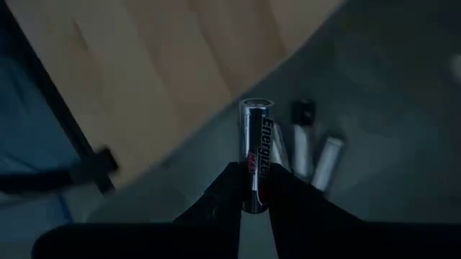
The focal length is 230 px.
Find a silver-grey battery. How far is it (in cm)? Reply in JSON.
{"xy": [256, 122], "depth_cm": 8.2}
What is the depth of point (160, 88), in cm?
18.0
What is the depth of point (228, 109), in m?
0.169
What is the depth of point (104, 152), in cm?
21.3
